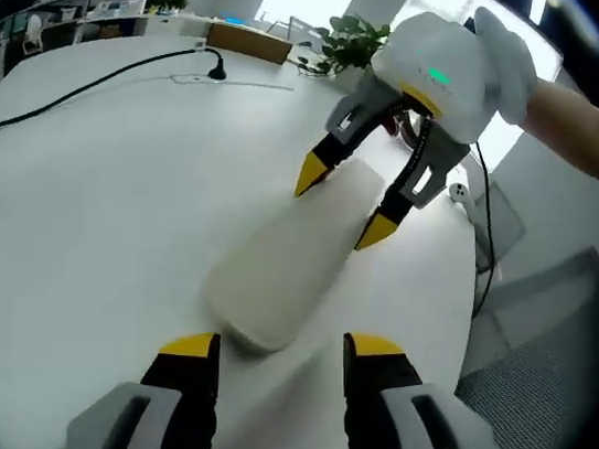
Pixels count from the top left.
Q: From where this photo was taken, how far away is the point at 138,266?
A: Roughly 12.0 centimetres.
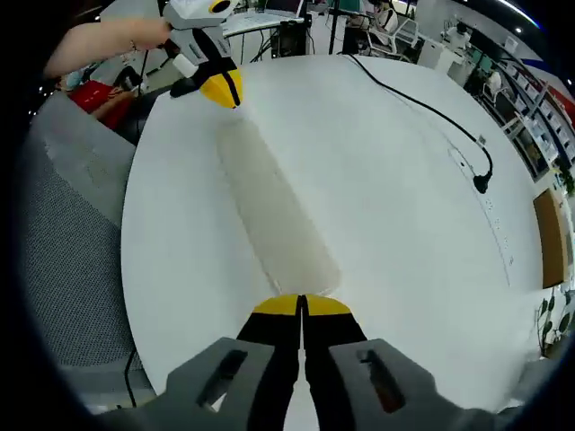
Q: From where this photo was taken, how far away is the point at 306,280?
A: Roughly 17.9 centimetres.
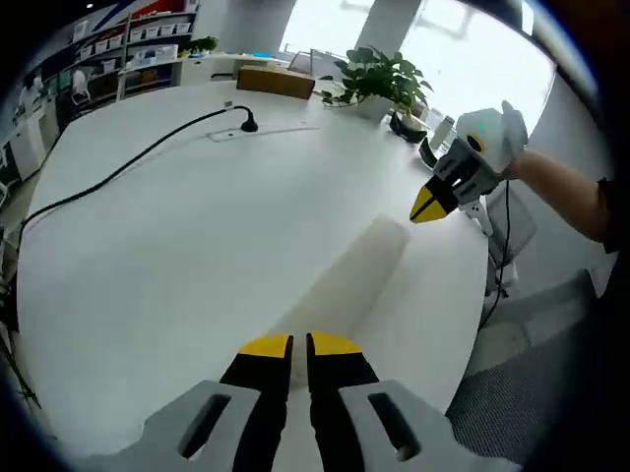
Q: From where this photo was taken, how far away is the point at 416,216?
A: Roughly 24.5 centimetres.
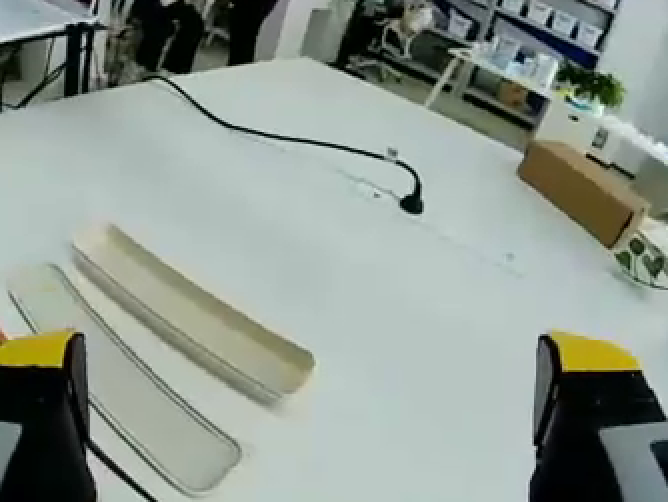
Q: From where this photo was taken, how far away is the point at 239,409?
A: Roughly 30.3 centimetres.
